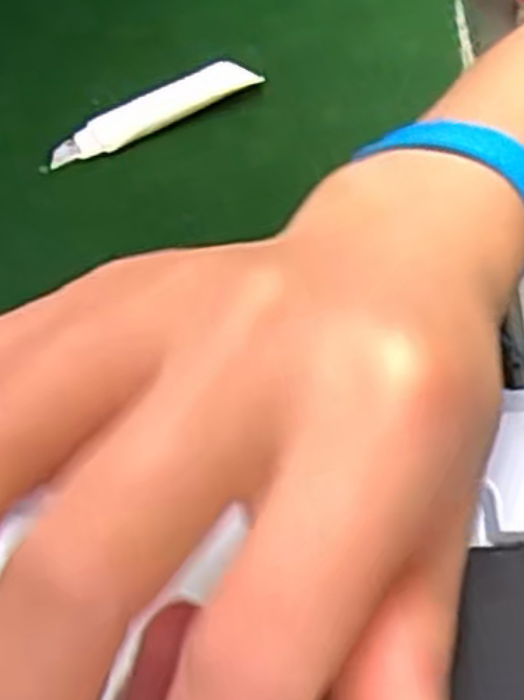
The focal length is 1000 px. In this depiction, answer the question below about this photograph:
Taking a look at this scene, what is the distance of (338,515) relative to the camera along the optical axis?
0.143 meters

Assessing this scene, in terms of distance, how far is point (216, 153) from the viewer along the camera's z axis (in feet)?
1.340

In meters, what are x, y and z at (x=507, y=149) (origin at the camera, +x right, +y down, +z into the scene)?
(0.064, -0.052, 0.254)

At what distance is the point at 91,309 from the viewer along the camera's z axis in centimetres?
16.2

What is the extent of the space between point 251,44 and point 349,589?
0.343 meters

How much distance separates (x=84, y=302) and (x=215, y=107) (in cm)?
26.8

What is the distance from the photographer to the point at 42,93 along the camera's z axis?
417mm

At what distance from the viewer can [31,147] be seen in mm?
404

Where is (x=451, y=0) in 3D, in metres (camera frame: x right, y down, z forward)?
(0.090, -0.166, 0.461)

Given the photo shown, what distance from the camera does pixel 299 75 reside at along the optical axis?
42.9cm

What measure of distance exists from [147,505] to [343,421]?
0.100 feet

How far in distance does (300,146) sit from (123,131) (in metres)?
0.072

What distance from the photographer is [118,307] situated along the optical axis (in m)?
0.162

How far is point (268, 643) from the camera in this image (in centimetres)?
13.7

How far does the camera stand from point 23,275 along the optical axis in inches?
14.81

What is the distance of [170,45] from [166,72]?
18 millimetres

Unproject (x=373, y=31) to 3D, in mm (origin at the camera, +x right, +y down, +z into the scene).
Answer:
(51, -146, 447)
